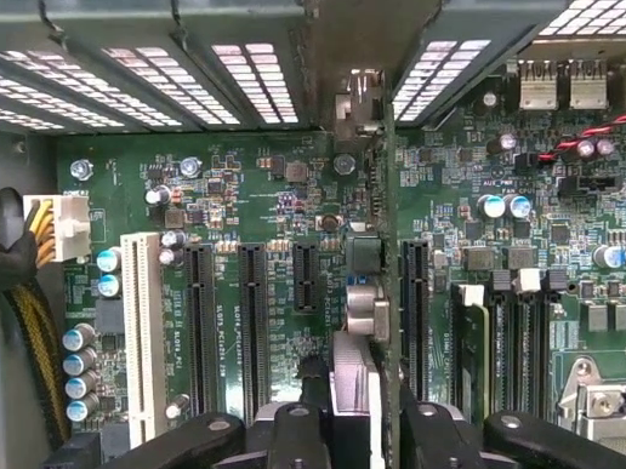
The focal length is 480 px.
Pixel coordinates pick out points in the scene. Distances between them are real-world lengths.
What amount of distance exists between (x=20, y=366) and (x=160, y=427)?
0.054m

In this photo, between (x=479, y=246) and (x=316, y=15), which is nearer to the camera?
(x=316, y=15)

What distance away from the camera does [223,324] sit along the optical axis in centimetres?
18.7

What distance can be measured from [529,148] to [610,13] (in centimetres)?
6.1

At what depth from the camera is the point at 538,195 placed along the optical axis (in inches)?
7.11

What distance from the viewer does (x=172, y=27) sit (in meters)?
0.080

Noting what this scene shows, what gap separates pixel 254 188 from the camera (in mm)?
184

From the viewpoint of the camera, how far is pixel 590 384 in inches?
7.19

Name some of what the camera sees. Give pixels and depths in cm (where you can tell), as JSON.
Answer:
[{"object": "motherboard", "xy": [252, 189], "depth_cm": 18.4}, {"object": "gpu", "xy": [369, 299]}]

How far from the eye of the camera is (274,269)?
0.608ft

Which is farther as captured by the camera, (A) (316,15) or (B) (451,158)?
(B) (451,158)

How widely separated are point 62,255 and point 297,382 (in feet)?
0.316

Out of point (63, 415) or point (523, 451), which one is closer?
point (523, 451)

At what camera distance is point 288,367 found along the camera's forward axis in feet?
0.613

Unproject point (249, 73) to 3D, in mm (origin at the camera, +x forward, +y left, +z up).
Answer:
(108, 14, 36)

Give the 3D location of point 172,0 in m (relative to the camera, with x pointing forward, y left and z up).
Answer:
(0.075, 0.022, 0.036)

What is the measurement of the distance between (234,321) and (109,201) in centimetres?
6.7

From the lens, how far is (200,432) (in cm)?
9.8
